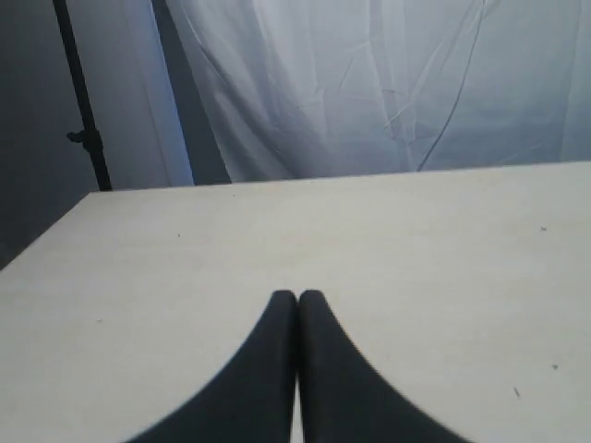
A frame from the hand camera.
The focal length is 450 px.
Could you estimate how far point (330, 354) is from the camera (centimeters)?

That's 8.4 cm.

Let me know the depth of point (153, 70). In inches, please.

Point (153, 70) sits about 36.9 in away.

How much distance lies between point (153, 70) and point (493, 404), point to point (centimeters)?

About 85.6 cm.

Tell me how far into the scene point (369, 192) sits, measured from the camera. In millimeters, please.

Its depth is about 644 mm.

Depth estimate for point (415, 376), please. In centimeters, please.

It's 34.8 cm away.

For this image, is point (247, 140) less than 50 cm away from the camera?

No

